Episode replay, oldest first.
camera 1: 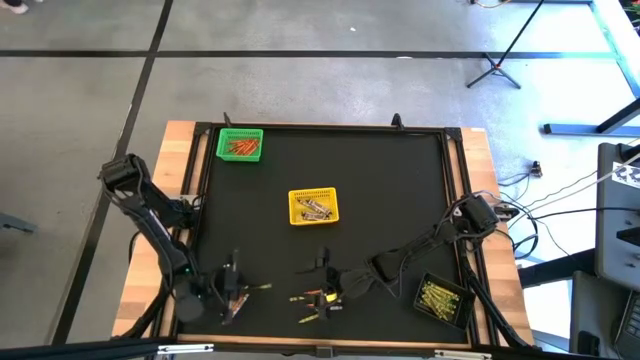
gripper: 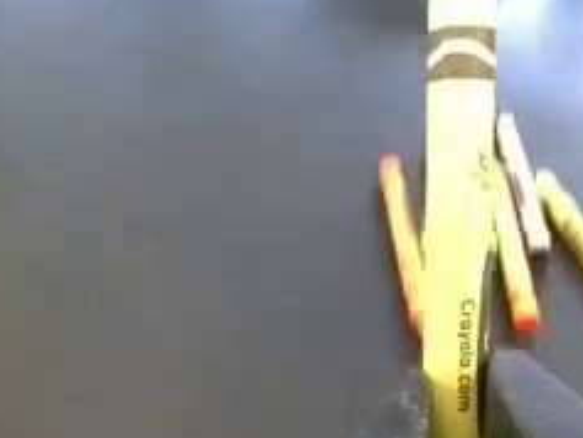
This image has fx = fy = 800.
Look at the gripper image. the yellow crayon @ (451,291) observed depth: 9.6 cm
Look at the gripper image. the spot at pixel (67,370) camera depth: 25.4 cm
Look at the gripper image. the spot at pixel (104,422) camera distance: 23.9 cm
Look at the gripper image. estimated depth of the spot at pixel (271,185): 32.3 cm
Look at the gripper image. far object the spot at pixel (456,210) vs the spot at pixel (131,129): The spot at pixel (131,129)
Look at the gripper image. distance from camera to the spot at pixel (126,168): 33.4 cm
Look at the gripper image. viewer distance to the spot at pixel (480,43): 9.8 cm
